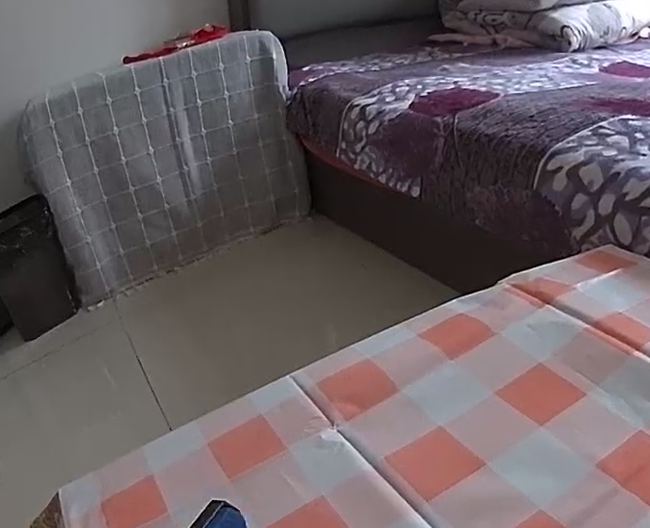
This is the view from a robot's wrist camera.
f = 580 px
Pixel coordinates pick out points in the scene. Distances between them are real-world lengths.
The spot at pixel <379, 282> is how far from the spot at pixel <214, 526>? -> 1.14m or so.
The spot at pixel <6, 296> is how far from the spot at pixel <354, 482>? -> 1.19m or so.
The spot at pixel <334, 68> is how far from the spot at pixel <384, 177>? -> 0.61m or so.
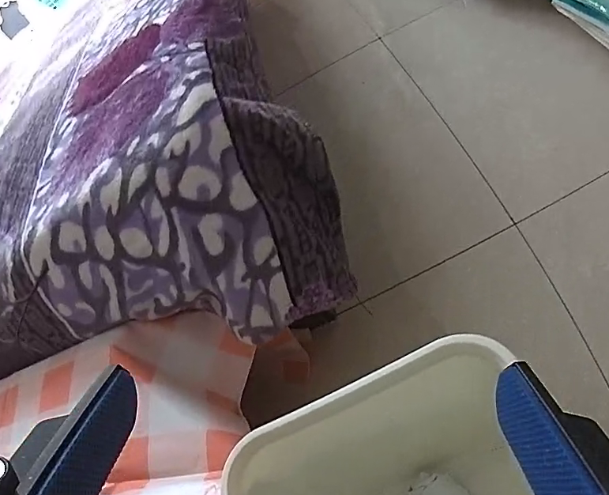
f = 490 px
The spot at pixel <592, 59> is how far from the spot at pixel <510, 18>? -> 0.22m or so.
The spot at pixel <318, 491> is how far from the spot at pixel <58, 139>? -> 0.57m or so.
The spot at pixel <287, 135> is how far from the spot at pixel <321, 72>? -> 0.65m or so.
